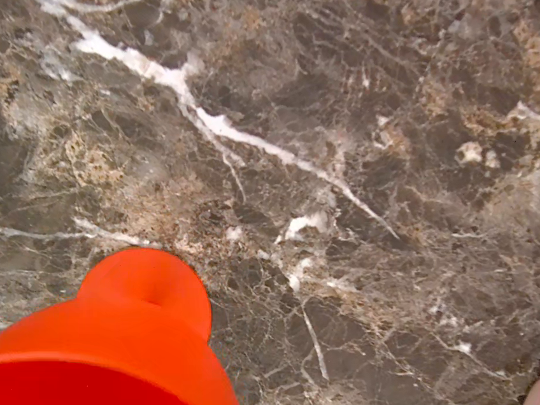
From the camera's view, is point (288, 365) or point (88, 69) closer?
point (88, 69)

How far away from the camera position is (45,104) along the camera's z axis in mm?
218

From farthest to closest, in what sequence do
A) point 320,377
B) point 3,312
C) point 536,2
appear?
point 536,2 > point 320,377 > point 3,312

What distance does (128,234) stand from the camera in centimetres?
22.6

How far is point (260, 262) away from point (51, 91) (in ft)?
0.445

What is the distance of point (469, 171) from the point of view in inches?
10.49

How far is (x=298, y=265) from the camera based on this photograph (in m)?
0.245

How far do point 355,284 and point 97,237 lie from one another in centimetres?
14.8

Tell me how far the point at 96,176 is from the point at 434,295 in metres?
0.206

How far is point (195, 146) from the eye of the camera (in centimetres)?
23.3

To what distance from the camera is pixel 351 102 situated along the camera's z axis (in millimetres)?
251

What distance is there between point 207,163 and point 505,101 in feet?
0.580

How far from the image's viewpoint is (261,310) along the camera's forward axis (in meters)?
0.240

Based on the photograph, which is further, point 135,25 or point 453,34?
point 453,34

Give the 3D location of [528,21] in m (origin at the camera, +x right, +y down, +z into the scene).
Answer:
(0.145, -0.092, 0.274)

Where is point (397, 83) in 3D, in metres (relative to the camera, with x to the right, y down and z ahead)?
(0.070, -0.059, 0.257)

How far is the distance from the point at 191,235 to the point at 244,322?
56 mm

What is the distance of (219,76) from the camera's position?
0.775 ft

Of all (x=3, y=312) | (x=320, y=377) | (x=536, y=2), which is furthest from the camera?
(x=536, y=2)

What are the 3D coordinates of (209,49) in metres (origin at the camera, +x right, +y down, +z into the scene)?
(-0.033, -0.072, 0.235)

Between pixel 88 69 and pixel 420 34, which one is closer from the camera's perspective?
pixel 88 69

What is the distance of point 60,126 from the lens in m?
0.219
